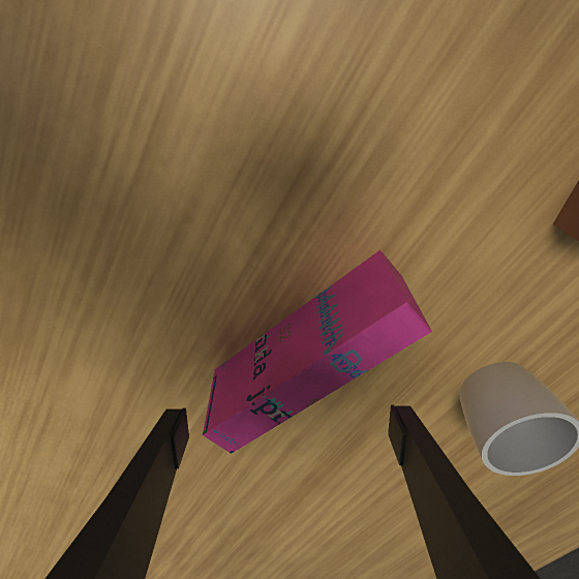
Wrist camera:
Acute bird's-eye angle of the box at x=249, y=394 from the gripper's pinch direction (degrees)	41°
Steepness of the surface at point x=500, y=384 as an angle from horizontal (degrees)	83°
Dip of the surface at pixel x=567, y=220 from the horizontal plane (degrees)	90°
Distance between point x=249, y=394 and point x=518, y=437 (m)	0.17 m
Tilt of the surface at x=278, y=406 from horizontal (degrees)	0°
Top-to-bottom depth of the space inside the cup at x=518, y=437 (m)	0.04 m
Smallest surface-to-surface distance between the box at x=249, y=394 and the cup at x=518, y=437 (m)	0.08 m
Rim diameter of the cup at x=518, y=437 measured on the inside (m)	0.05 m
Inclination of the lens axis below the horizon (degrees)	58°
